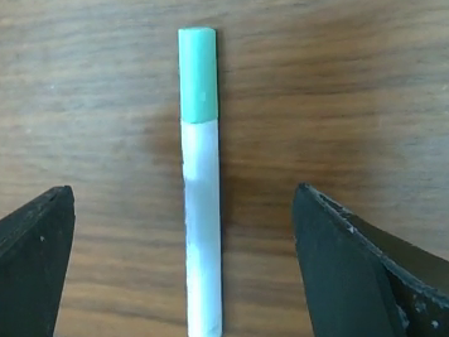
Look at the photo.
(1) What's the grasp width for the green cap at (196, 41)? [inches] Just the number.
Solution: 0.5
(2) Length of the green cap at (196, 41)? [inches] Just the number.
Solution: 1.2
(3) Tell me the distance from the camera to the green cap at (196, 41). [inches] Just the number.
Solution: 6.3
